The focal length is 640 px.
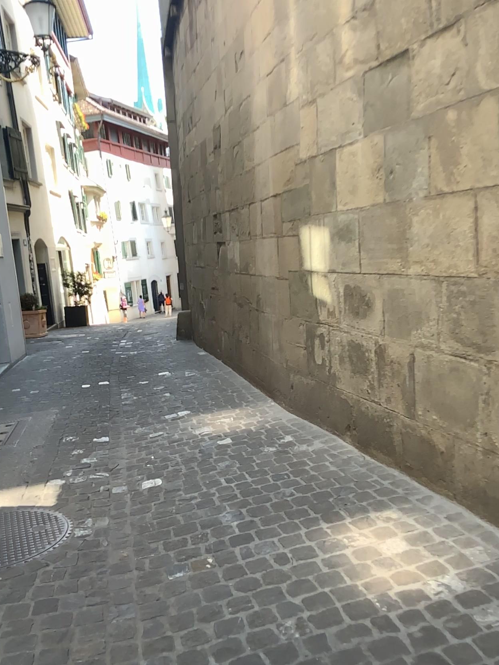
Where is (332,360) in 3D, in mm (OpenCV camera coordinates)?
(509, 170, 3903)

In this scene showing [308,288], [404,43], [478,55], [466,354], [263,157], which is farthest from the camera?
[263,157]

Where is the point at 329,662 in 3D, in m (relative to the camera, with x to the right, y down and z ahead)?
(0.24, 0.99, 1.93)

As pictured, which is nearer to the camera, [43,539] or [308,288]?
[43,539]

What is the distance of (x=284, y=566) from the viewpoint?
8.19 feet

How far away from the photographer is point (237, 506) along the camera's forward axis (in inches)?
122

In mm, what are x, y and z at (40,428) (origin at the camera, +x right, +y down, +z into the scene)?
(-1598, 736, 4858)

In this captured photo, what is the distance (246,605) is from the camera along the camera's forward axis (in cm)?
228

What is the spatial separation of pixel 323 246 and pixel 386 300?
0.73 meters

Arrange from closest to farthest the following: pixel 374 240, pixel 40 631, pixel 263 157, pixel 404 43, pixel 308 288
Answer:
pixel 40 631 → pixel 404 43 → pixel 374 240 → pixel 308 288 → pixel 263 157

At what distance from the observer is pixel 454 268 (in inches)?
106

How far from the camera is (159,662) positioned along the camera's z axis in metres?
2.03

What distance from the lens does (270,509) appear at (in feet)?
9.90

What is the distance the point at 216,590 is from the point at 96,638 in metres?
0.45

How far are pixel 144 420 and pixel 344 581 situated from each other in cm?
280

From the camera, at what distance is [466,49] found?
2484 mm

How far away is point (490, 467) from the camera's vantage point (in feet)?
8.56

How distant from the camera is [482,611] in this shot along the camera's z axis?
2082 mm

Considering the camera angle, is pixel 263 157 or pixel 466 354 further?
pixel 263 157

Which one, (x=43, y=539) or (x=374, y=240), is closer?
(x=43, y=539)

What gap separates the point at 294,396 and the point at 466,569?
2.29m

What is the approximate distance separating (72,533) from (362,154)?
2374 millimetres

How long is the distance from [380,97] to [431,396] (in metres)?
1.46
